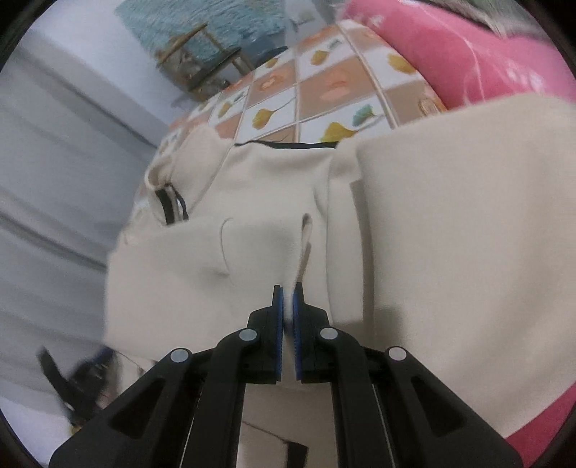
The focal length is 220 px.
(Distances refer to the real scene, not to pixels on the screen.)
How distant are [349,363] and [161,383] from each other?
0.063m

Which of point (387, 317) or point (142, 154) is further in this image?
point (142, 154)

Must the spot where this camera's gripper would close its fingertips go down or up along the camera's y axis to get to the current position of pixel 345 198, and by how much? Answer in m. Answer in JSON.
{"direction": "up", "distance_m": 0.063}

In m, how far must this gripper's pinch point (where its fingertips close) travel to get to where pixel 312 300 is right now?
0.019

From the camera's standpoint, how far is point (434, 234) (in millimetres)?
87

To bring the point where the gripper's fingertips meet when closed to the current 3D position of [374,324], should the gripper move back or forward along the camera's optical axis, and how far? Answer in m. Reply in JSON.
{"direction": "back", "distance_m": 0.030}

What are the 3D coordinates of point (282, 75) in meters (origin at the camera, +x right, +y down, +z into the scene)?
(-0.003, -0.268, 0.294)

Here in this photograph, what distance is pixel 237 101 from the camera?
343 millimetres

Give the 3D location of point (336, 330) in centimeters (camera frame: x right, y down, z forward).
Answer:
(2.0, 3.6, 7.9)

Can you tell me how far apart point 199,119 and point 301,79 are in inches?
10.22

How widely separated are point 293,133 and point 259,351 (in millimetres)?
217

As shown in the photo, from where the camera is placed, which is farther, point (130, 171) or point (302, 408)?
point (130, 171)

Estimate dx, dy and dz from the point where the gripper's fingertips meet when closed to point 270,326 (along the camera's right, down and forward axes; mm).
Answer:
(-7, 0, -42)

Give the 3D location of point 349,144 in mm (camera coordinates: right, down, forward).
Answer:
(50, -73, 157)

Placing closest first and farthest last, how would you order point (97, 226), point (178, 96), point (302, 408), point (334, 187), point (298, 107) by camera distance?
1. point (302, 408)
2. point (334, 187)
3. point (298, 107)
4. point (97, 226)
5. point (178, 96)

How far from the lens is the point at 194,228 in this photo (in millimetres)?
195

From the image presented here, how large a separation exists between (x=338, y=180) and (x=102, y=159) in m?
1.740

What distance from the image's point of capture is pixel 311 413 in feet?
0.348

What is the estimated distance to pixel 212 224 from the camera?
189 millimetres

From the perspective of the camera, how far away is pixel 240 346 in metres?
0.071

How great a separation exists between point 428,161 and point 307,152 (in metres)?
0.110

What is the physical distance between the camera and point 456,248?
81 millimetres

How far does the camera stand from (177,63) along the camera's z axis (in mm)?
1181

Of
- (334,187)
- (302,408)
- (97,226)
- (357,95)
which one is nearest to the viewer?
(302,408)

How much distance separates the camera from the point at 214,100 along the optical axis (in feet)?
1.368

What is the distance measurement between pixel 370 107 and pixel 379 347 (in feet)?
0.652

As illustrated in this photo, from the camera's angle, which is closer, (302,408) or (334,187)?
(302,408)
